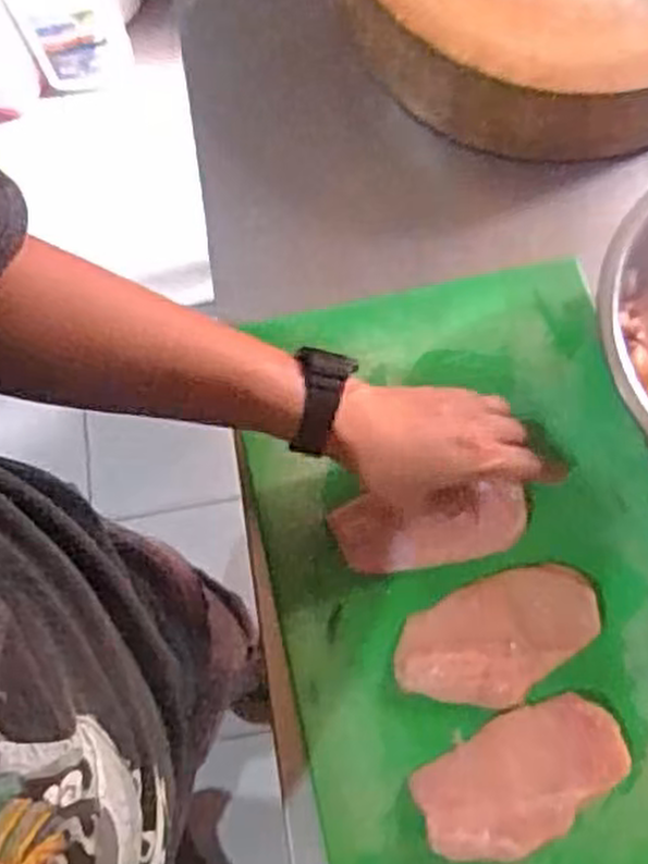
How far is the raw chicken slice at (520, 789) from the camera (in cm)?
55.7
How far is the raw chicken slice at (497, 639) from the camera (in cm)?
59.2
